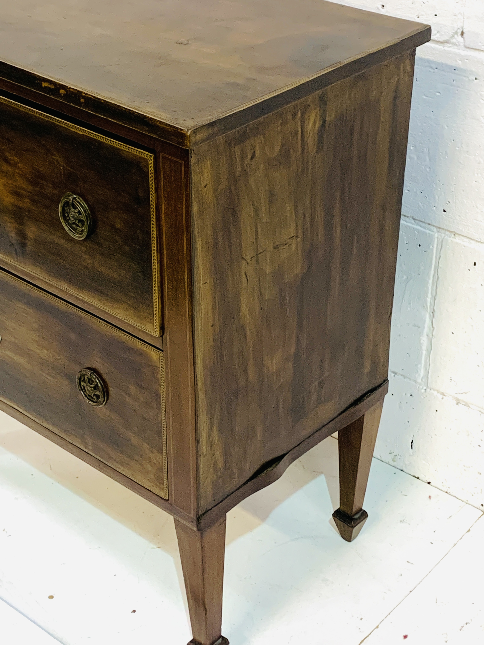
**How far does the camera sit from the brass ring handle @ (75, 216)?**
143 cm.

**How far does the camera sit from the point at (188, 124)?**
129 cm.

**How far does the camera sit from the painted concrete block @ (413, 300)?**
183 cm.

